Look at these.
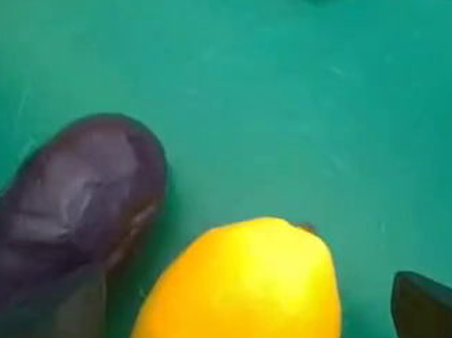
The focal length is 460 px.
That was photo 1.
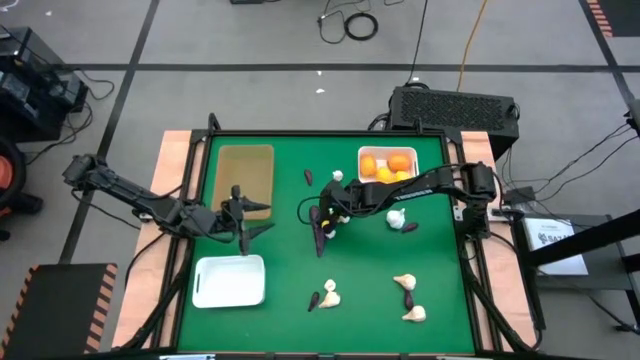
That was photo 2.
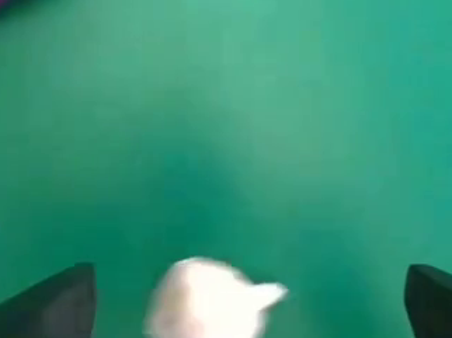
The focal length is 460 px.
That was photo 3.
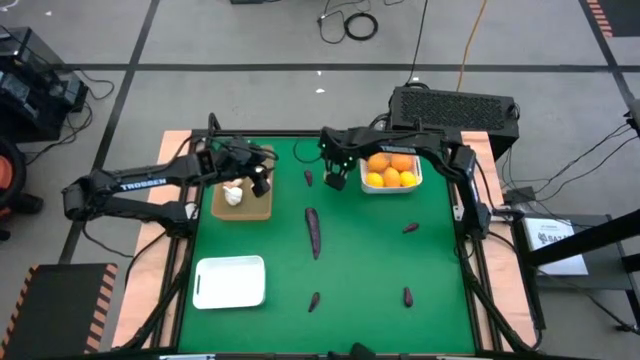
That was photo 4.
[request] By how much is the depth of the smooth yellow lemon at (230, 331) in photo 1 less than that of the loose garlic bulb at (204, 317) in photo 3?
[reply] 2.3 cm
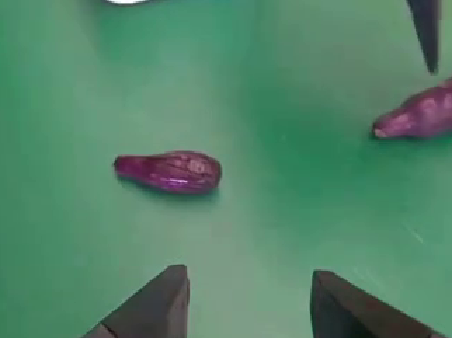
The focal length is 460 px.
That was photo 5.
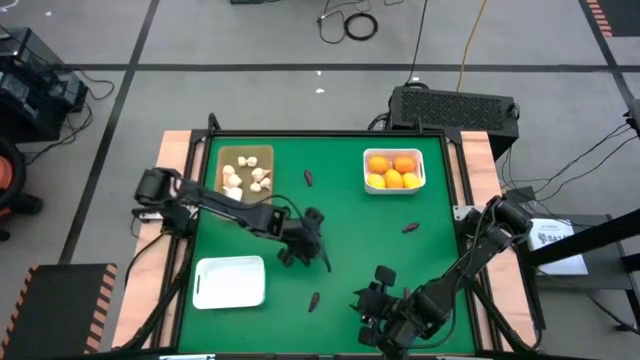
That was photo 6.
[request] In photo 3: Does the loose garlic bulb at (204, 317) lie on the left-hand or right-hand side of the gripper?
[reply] left
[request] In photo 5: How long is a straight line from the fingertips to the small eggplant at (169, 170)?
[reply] 14.9 cm
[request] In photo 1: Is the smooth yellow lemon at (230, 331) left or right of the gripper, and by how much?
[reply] left by 0.7 cm
